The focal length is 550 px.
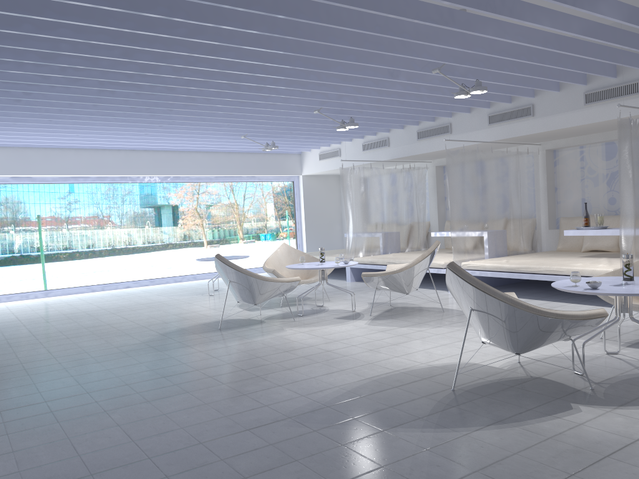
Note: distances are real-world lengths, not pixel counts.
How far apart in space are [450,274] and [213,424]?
1.57 m

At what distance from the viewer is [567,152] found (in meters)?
8.07

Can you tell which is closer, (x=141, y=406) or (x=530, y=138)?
(x=141, y=406)

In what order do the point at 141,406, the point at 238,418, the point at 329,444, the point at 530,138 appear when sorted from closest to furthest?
the point at 329,444, the point at 238,418, the point at 141,406, the point at 530,138

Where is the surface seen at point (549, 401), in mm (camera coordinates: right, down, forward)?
(1236, 874, 2975)

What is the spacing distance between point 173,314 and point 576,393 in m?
4.78

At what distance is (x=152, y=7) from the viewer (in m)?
3.64

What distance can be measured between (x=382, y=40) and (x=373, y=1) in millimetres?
977

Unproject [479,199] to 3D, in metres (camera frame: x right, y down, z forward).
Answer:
(2.15, -0.53, 7.44)

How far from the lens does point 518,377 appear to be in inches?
135

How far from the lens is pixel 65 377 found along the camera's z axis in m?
4.04

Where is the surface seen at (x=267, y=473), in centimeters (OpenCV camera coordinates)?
(-22, 98, 232)

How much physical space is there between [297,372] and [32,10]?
9.66 ft

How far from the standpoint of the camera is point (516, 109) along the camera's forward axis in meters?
7.33

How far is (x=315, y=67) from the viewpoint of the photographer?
5.21m

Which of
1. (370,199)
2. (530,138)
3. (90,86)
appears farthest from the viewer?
(370,199)

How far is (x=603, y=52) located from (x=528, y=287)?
3060mm

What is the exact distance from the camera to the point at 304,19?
3.90 metres

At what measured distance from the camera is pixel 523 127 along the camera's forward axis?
728cm

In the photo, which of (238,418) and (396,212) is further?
(396,212)

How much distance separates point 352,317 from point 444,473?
11.8 feet

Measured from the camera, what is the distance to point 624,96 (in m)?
6.17

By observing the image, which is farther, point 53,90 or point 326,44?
point 53,90
